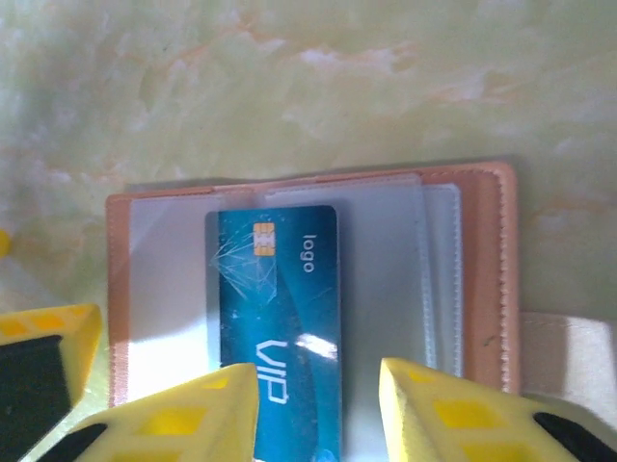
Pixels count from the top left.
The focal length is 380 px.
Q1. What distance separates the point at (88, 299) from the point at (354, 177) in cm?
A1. Best guess: 15 cm.

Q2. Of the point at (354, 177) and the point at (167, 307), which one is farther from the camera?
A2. The point at (167, 307) sits farther back.

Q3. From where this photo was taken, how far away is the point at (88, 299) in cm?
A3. It's 18 cm away.

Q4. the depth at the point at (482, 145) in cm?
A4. It's 11 cm away.

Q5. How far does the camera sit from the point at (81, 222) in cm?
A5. The point at (81, 222) sits about 19 cm away.

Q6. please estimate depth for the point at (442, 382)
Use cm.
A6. 8 cm or so.

